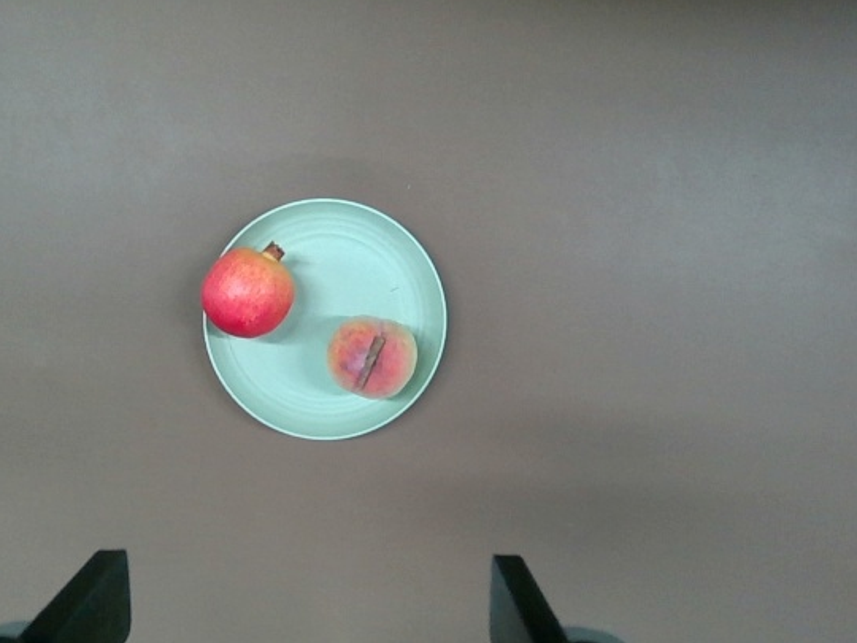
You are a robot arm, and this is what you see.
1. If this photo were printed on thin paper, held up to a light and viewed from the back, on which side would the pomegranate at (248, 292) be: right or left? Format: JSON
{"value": "right"}
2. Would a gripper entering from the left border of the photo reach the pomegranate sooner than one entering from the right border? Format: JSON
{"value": "yes"}
